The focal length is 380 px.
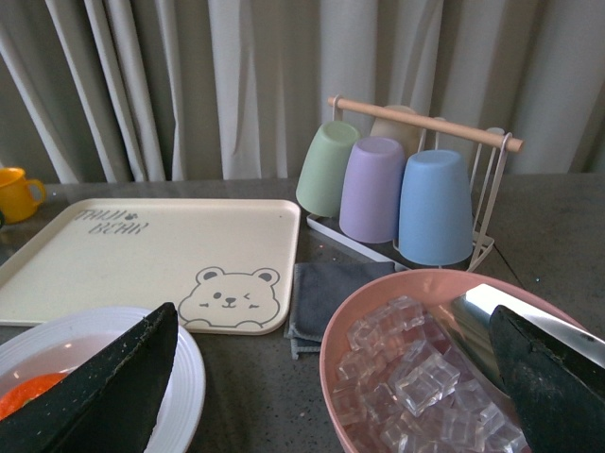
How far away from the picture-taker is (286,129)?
65.2 cm

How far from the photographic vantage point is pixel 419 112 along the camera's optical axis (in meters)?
0.61

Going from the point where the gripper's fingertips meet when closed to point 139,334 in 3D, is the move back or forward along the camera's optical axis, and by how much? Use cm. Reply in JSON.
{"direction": "back", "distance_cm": 1.7}

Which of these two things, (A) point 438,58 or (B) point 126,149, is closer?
(A) point 438,58

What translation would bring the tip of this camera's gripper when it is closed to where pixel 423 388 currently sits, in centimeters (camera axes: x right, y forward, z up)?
(8.1, 17.5, -9.3)

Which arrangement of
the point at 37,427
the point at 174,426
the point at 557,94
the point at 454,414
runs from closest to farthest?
the point at 37,427, the point at 454,414, the point at 174,426, the point at 557,94

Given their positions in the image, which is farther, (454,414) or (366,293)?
(366,293)

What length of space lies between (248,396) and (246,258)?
0.659 ft

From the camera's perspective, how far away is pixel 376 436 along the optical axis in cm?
25.3

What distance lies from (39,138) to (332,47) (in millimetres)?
536

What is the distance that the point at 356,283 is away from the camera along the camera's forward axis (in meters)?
0.43

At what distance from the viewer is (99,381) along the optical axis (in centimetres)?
6.9

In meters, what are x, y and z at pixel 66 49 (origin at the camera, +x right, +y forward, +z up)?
(-0.356, 0.562, 0.274)

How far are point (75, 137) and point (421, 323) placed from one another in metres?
0.67

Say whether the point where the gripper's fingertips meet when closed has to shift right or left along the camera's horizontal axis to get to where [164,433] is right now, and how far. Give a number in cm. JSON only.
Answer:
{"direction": "left", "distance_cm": 11.3}

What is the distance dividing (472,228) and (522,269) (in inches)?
5.39

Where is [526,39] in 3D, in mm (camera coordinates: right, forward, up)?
(358, 597, 308)

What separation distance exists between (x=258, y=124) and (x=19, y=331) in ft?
1.43

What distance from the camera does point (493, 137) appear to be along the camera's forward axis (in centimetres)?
38.0

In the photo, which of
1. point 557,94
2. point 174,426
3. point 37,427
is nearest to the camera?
point 37,427

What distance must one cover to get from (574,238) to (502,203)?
4.57 inches

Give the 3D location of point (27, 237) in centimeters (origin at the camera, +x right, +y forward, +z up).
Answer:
(-41.3, 56.0, -1.0)

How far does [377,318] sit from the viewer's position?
0.31 meters

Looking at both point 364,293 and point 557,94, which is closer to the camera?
point 364,293

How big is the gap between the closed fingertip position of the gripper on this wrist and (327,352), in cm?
17.4

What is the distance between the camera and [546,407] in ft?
0.26

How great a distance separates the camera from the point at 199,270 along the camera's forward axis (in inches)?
18.75
